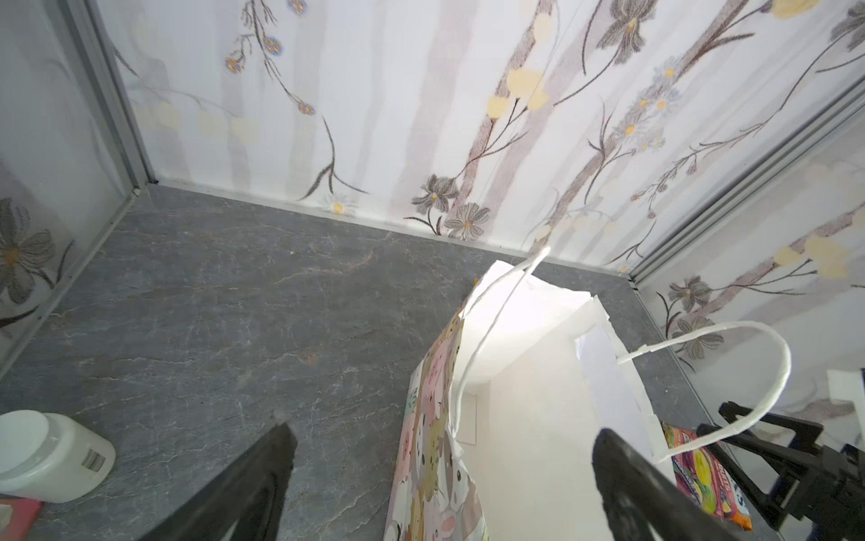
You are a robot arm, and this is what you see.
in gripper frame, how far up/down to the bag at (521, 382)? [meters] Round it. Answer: 0.20 meters down
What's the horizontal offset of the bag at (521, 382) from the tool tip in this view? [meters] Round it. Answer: 0.10 meters right
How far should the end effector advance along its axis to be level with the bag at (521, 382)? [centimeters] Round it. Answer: about 21 centimeters
